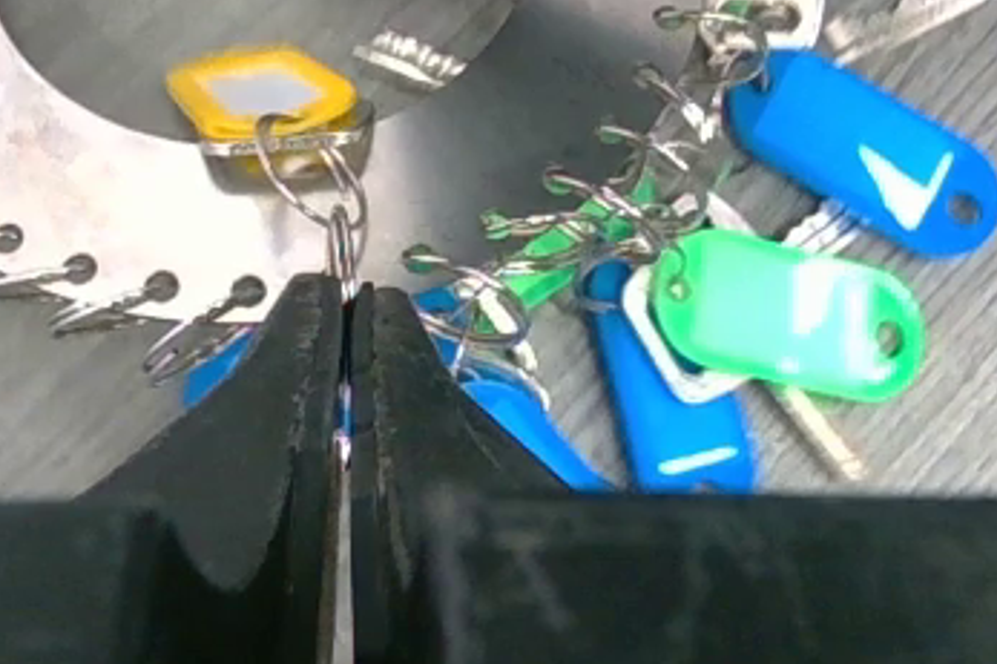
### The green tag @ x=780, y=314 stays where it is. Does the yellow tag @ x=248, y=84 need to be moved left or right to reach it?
Right.

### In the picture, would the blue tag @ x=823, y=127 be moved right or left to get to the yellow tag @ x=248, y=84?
Left.

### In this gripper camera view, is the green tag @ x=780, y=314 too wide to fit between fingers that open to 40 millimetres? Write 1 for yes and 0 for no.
0

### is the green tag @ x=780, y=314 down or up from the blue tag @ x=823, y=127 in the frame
Down.

